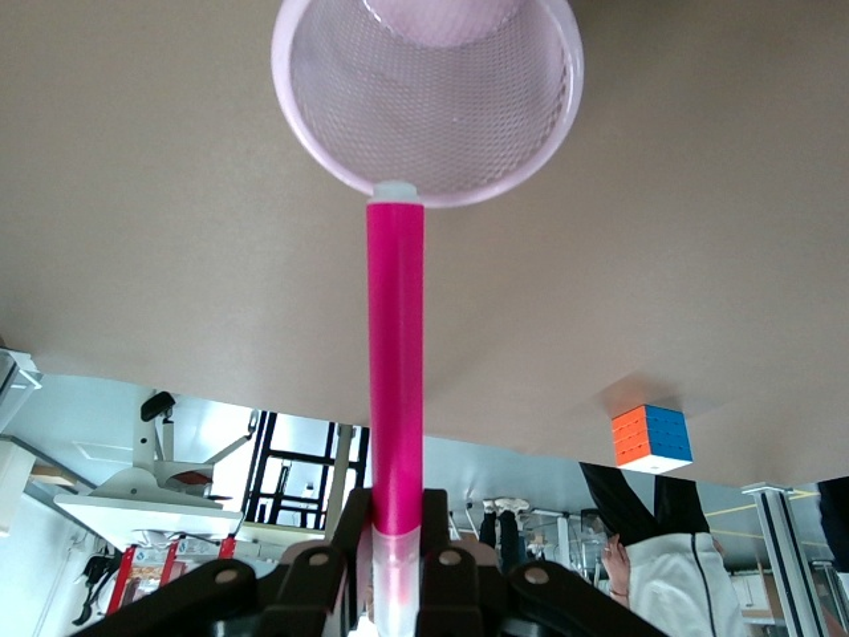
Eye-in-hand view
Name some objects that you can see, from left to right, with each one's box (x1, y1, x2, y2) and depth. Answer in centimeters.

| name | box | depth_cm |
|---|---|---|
| pink mesh pen holder | [272, 0, 584, 207] | 20.1 |
| rubik's cube | [613, 405, 692, 474] | 56.9 |

